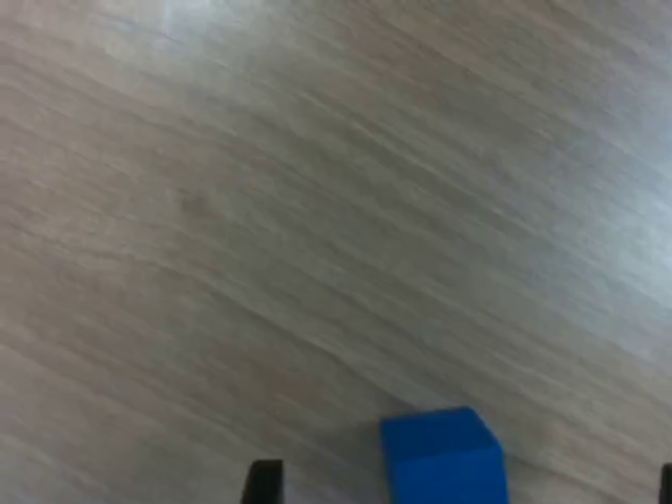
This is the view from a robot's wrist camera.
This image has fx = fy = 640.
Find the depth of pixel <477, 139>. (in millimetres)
167 mm
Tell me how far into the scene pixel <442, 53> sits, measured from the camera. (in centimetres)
16.5 cm
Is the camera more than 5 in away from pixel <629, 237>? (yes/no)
Yes
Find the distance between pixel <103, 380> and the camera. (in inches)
6.6 in
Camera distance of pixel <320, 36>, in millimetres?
163 mm
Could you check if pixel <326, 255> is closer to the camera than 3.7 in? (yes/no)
No
